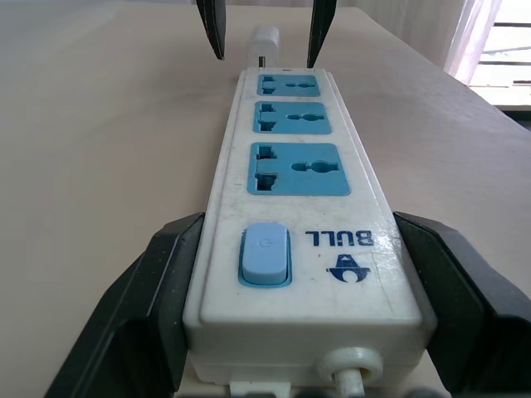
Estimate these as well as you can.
### Does a 3cm opening suffice to grasp the blue switch across its width? (Y/N)
Y

### How far is the blue switch from me, looking through this camera, in cm?
about 8cm

